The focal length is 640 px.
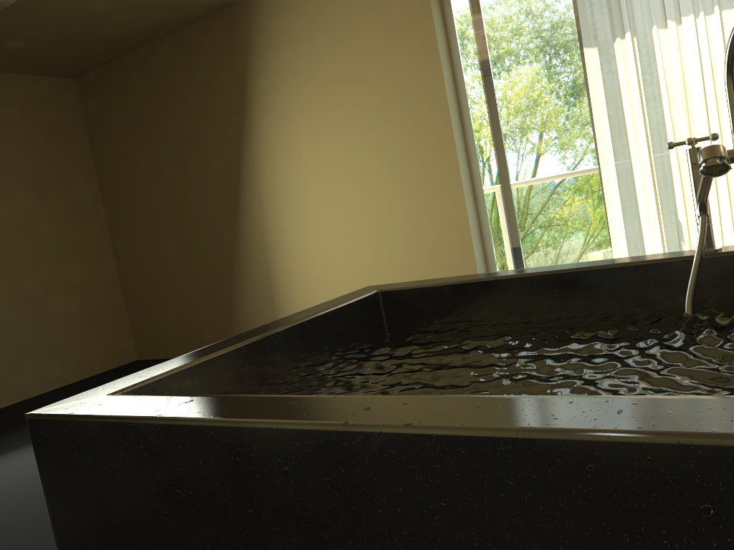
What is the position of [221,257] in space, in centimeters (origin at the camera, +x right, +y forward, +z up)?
(-120, 521, 6)

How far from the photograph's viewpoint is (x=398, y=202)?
425 centimetres

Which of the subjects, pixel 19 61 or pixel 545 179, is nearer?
pixel 545 179

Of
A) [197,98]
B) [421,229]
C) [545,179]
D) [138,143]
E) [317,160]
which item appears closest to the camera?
[545,179]

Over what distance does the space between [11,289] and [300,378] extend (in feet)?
15.1

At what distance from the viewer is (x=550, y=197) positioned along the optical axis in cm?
388

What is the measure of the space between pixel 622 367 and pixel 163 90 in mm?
4954

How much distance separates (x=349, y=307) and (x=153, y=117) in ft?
14.1

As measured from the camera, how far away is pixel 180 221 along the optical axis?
539cm

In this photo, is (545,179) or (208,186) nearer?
(545,179)

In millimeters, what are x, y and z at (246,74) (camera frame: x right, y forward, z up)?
(-902, 4748, 1425)

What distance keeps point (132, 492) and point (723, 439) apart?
769mm

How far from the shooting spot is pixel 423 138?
4072 mm

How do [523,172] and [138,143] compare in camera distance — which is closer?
[523,172]

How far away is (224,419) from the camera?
0.79 metres

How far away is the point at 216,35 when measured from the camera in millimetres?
4834

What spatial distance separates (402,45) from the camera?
13.3 ft

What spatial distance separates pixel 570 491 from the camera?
56 centimetres

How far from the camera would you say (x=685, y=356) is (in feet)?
3.46

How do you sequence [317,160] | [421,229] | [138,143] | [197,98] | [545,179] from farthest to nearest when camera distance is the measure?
[138,143] → [197,98] → [317,160] → [421,229] → [545,179]

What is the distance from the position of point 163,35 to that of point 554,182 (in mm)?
3313

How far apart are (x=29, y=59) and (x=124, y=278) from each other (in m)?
2.00

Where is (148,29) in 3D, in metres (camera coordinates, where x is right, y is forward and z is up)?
(-1.68, 4.89, 1.82)
